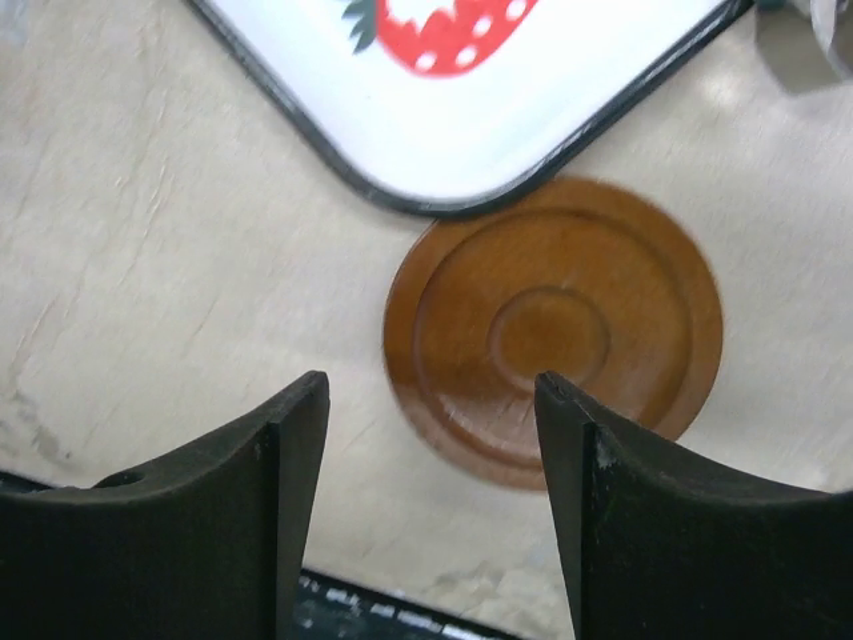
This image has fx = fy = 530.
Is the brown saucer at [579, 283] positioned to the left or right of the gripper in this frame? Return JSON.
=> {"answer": "right"}
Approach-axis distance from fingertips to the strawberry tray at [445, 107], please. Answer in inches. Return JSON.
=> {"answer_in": 2.8}
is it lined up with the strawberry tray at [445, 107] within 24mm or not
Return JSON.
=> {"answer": false}
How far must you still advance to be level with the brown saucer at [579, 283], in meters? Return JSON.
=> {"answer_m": 0.035}
